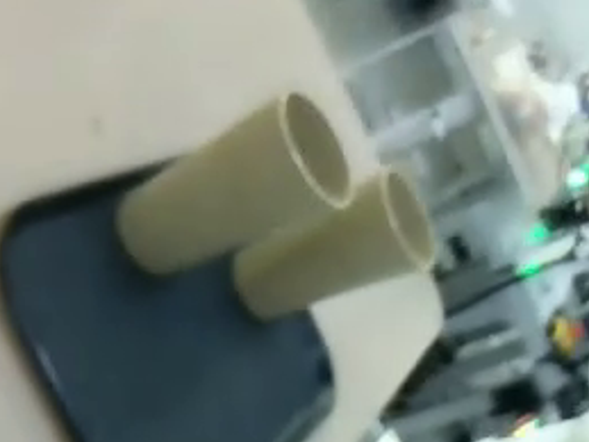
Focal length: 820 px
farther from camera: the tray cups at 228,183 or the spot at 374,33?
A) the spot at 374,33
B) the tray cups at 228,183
A
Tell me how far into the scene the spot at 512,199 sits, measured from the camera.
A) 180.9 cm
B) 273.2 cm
B
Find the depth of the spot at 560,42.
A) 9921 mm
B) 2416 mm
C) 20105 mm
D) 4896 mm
D
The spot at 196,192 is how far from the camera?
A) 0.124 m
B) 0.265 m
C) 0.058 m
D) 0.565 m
D
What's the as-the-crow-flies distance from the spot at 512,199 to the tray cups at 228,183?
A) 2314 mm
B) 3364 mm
A
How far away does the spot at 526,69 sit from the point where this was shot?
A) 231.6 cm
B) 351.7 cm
A
